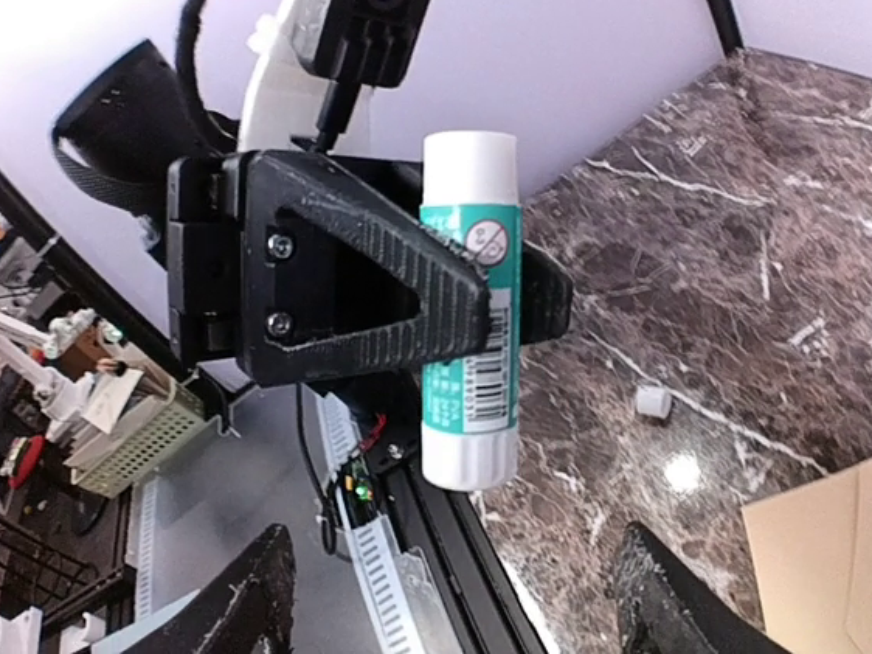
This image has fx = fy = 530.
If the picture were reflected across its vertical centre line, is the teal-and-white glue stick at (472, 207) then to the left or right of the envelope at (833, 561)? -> right
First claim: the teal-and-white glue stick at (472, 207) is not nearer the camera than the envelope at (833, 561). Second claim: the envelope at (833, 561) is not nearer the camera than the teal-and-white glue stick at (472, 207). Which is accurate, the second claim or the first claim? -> the second claim
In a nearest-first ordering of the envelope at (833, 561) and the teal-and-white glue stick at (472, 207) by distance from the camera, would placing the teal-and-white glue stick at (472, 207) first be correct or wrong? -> correct
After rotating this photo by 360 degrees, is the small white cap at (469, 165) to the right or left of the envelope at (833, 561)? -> left
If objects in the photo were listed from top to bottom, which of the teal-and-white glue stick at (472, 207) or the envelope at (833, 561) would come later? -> the envelope
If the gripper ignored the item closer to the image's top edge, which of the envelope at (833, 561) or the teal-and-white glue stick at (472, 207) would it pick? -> the envelope
